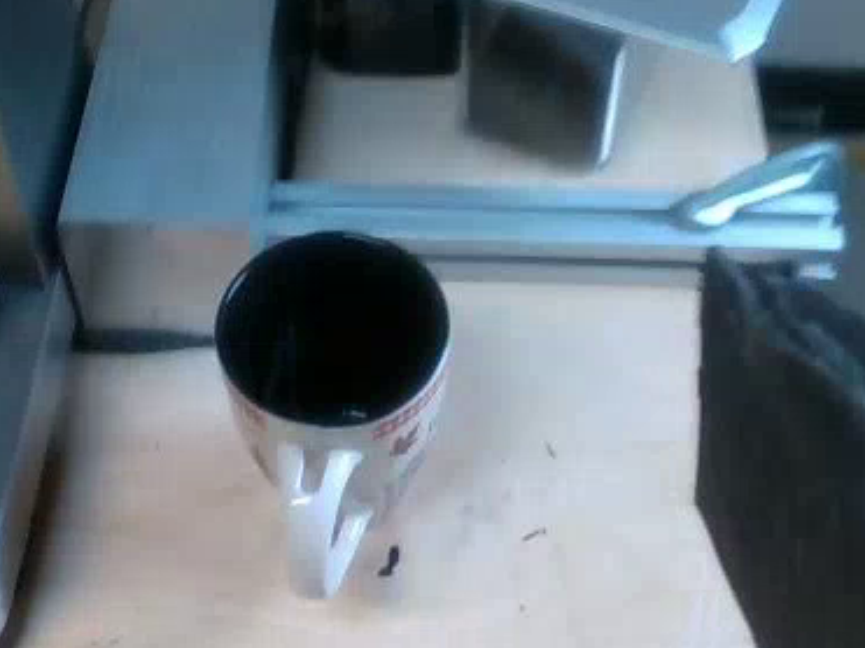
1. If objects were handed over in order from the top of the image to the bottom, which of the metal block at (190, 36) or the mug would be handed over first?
the metal block
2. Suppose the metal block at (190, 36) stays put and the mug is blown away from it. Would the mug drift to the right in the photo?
yes
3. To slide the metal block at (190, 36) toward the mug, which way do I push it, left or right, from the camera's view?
right
